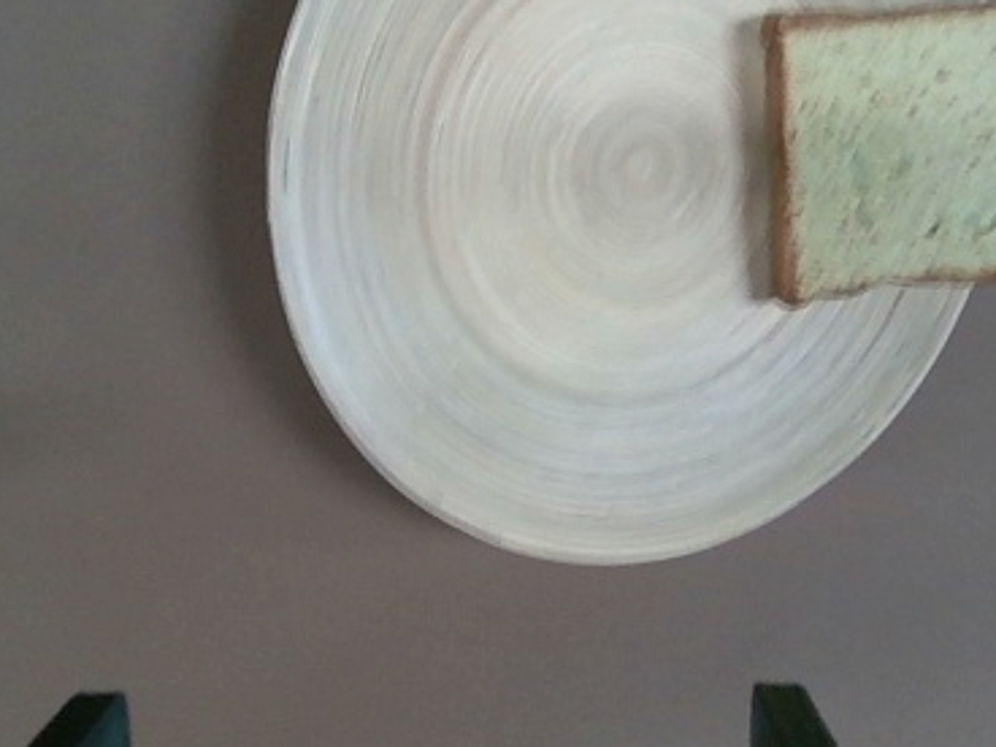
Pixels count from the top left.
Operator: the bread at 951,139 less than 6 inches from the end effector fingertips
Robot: nope
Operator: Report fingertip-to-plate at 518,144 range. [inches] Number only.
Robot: 10.3
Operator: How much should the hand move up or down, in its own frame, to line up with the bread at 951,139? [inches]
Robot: up by 4.3
